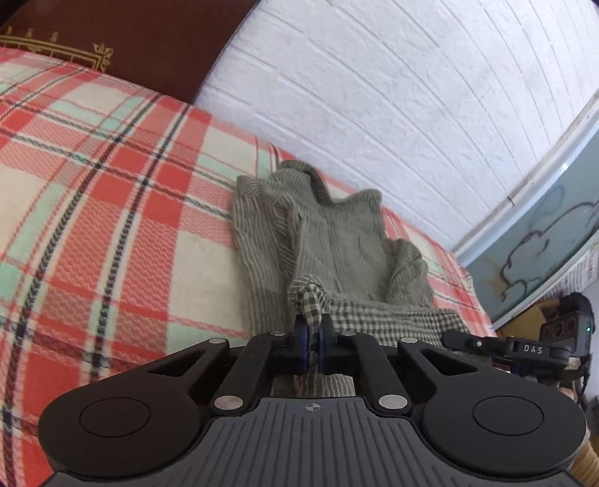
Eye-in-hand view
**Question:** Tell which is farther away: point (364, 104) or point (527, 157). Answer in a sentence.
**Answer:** In this photo, of point (364, 104) and point (527, 157), the more distant one is point (527, 157).

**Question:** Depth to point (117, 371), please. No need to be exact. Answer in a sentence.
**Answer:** The range from the camera to point (117, 371) is 114 mm.

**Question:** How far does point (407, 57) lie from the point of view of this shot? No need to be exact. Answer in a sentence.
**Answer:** The depth at point (407, 57) is 382 mm.

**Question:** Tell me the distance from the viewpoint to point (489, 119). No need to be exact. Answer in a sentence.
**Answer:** From the viewpoint of this photo, point (489, 119) is 489 mm away.

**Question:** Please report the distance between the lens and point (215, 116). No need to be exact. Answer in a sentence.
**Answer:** Seen from the camera, point (215, 116) lies at a depth of 373 mm.

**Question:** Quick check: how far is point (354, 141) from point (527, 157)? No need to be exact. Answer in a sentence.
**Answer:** The estimated distance from point (527, 157) to point (354, 141) is 536 mm.

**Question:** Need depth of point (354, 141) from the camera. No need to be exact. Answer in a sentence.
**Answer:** The distance from the camera to point (354, 141) is 500 mm.

